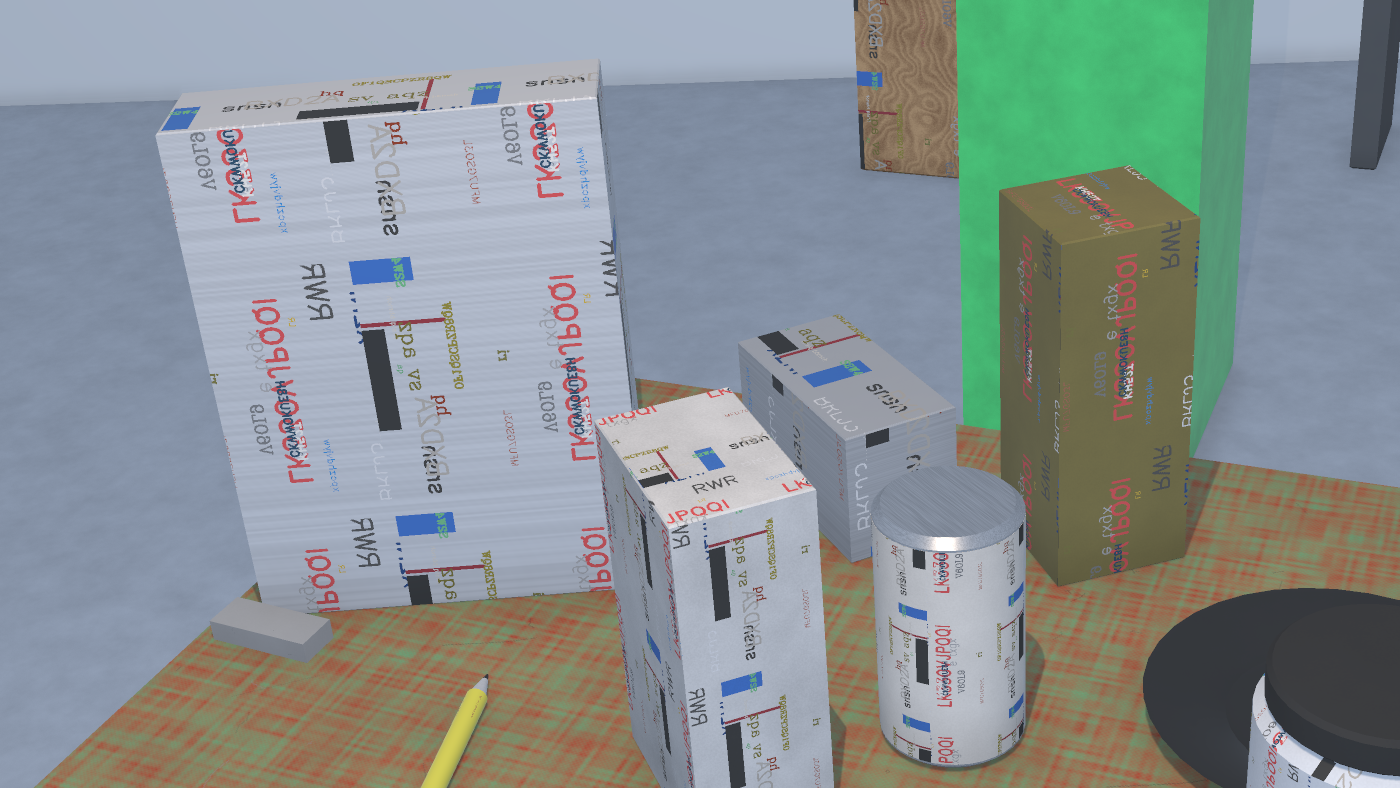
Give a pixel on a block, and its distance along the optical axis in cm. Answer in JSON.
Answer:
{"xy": [272, 629], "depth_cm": 97.8}

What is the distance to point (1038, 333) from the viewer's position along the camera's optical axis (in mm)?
932

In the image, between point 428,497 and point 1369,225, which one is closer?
point 428,497

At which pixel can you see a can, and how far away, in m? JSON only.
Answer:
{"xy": [950, 614], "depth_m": 0.815}

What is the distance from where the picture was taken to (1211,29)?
82.17 inches

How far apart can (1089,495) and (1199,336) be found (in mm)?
1393

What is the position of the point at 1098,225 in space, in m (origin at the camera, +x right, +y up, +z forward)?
(0.185, 0.078, 0.898)

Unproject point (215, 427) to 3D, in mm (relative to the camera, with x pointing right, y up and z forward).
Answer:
(-662, -46, 2638)

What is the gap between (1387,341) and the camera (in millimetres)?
2586

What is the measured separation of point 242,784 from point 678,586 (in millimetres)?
267

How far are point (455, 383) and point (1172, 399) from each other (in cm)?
35.0

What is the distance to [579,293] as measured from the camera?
922mm

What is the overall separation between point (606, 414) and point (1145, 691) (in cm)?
28.9

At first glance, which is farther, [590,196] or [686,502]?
[590,196]

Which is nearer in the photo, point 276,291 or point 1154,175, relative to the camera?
point 276,291

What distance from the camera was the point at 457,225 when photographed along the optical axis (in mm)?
904

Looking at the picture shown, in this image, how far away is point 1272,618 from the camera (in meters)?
0.918

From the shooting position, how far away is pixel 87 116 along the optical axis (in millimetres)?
3822

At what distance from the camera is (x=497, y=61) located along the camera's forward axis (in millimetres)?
3740
